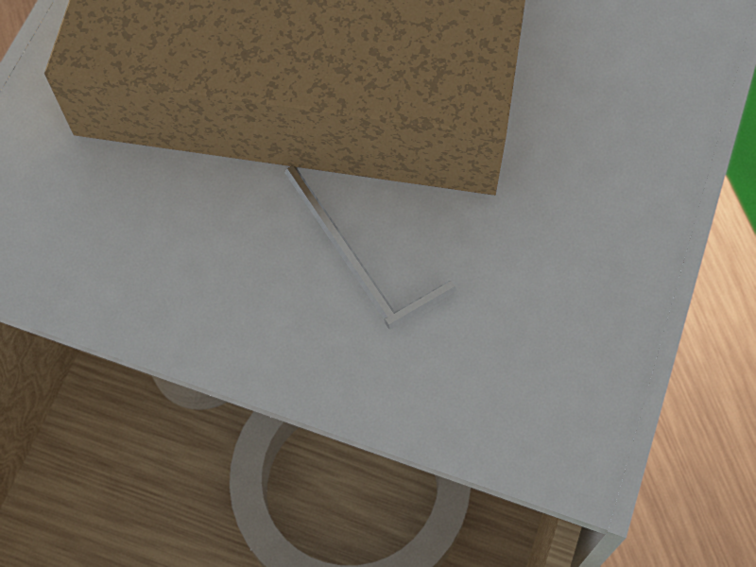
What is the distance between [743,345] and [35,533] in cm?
71.8

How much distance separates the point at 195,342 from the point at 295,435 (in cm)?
15.1

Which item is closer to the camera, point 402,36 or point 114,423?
point 402,36

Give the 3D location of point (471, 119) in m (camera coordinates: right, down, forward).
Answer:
(0.030, -0.053, 0.368)

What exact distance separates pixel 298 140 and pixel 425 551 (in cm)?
18.8

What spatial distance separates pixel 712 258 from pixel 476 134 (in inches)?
29.82

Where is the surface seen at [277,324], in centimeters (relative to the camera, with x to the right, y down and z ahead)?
(-3.4, 1.4, 38.3)

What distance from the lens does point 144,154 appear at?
0.41m

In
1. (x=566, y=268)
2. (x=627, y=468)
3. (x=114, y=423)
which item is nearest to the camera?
(x=627, y=468)

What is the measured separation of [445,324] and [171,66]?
0.409ft

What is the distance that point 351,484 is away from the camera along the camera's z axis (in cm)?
51.2

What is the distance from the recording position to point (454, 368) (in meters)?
0.38

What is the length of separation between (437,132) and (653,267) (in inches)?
3.50

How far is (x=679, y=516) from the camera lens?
38.22 inches

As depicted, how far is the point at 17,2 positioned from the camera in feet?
3.93

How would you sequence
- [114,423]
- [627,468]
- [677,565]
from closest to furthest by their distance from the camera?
[627,468]
[114,423]
[677,565]

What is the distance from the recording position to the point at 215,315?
384 mm

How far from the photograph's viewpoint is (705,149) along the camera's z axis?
16.10 inches

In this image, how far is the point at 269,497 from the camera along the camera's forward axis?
50.9 centimetres

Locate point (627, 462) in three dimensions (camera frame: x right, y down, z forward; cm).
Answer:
(7.9, 5.7, 36.2)

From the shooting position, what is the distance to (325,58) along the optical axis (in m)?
0.38

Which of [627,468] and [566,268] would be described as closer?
[627,468]
